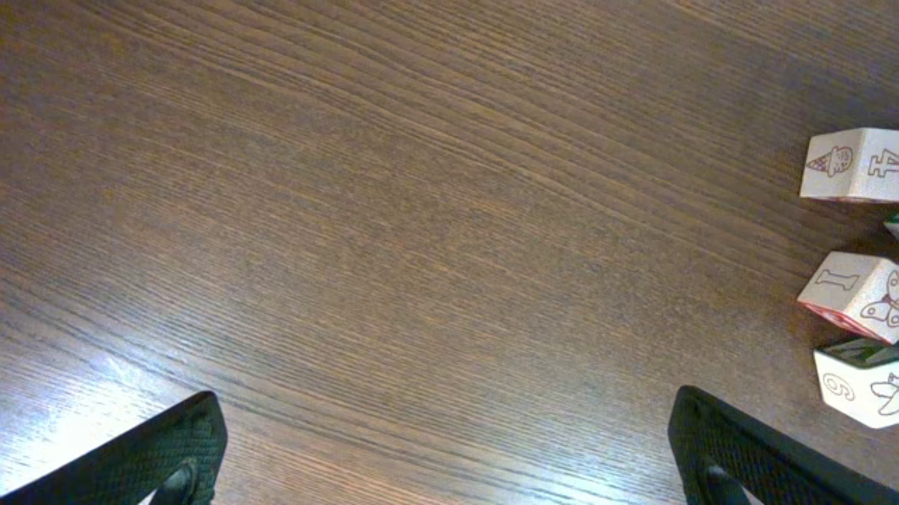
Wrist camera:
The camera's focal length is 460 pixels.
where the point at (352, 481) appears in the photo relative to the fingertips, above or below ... below
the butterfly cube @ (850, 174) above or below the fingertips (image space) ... above
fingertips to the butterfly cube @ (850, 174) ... 22 cm
